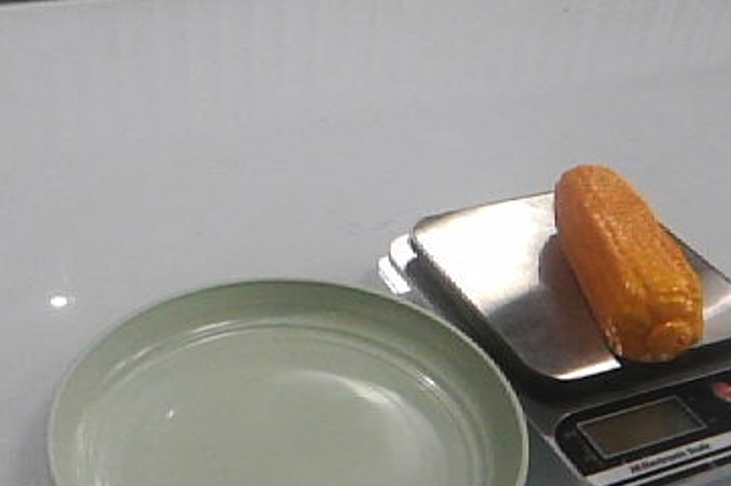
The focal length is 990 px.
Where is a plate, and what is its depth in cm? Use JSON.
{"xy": [329, 406], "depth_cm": 45.1}
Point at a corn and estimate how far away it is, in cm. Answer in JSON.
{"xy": [640, 284], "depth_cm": 42.2}
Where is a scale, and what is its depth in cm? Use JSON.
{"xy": [644, 432], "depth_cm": 42.6}
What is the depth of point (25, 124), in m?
0.67
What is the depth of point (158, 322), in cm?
46.3
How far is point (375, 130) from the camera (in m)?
0.69
